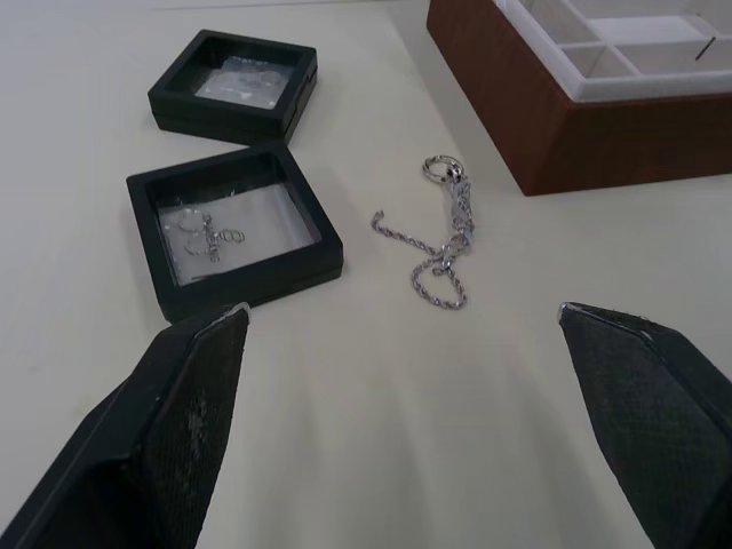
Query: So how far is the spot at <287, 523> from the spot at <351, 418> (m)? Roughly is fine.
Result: Taking depth into account, the spot at <287, 523> and the spot at <351, 418> are 0.04m apart.
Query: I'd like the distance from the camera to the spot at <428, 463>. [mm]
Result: The distance from the camera to the spot at <428, 463> is 151mm.
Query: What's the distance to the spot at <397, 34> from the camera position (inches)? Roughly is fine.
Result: From the lens, the spot at <397, 34> is about 12in away.
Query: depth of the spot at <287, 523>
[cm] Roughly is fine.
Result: Measured from the camera, the spot at <287, 523> is 14cm away.
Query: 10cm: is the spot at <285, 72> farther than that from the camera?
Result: yes
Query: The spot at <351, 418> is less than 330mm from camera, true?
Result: yes
